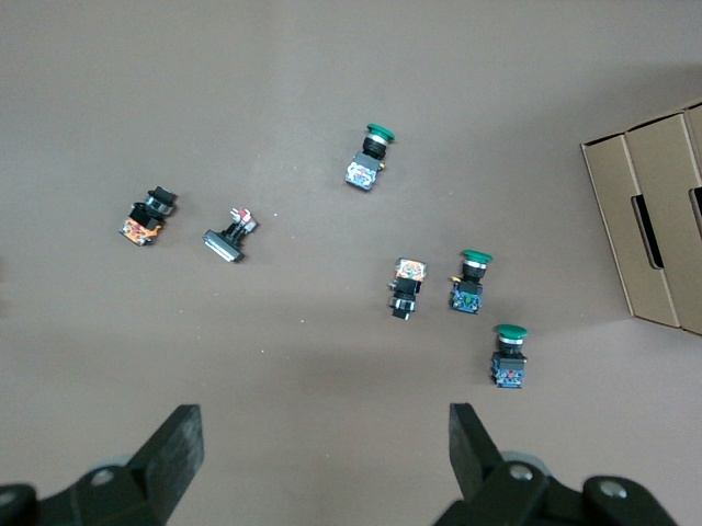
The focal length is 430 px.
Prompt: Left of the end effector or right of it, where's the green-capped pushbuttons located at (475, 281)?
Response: right

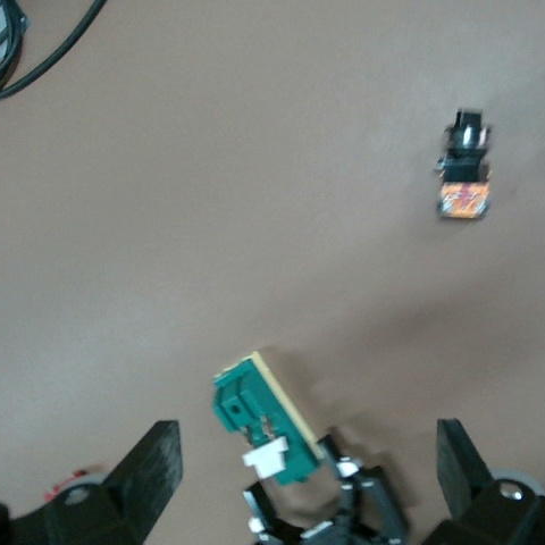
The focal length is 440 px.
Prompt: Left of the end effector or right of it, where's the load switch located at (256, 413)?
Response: left

